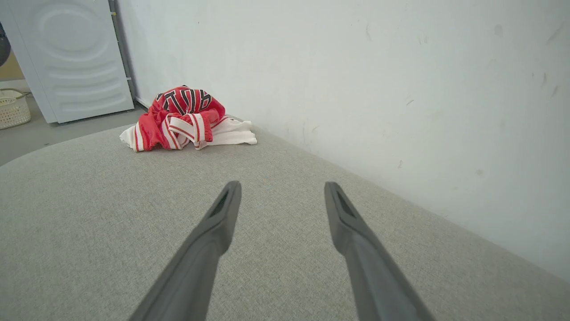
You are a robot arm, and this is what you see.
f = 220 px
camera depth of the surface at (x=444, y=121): 37.7 centimeters
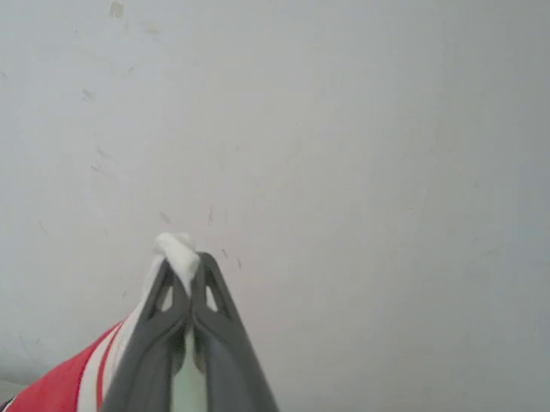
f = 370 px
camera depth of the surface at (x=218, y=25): 37.3 centimeters
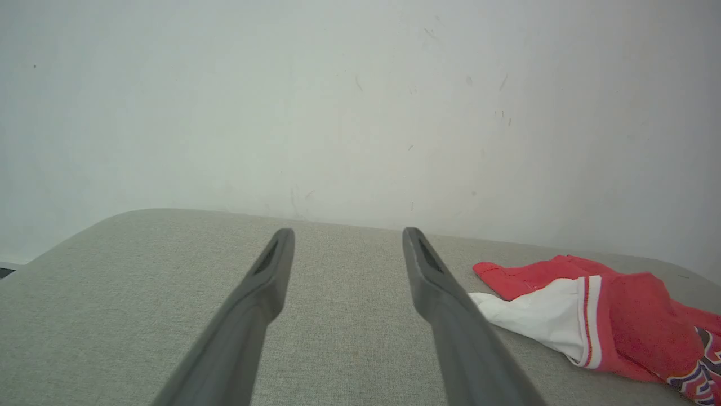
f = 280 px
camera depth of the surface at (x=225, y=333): 6.0 centimeters
